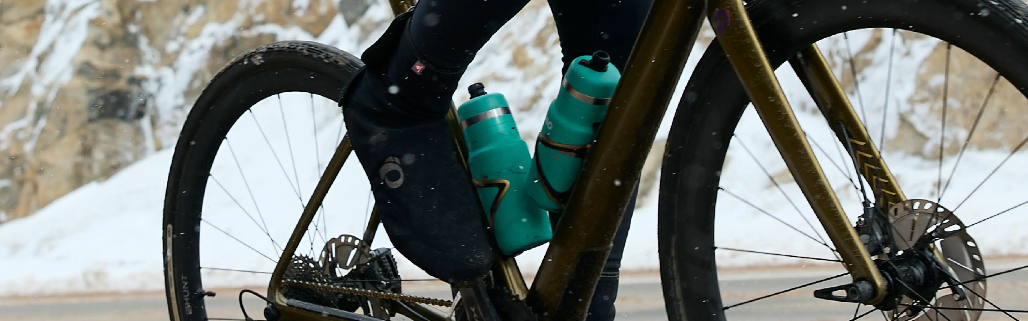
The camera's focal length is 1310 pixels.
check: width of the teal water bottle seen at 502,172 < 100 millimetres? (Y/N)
Y
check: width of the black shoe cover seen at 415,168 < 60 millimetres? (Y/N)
N
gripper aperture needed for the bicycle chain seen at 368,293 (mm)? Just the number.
6
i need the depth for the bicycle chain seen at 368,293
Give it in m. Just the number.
1.908
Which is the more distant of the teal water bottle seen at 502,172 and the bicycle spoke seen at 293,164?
bicycle spoke
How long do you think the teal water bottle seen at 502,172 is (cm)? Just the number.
23.1
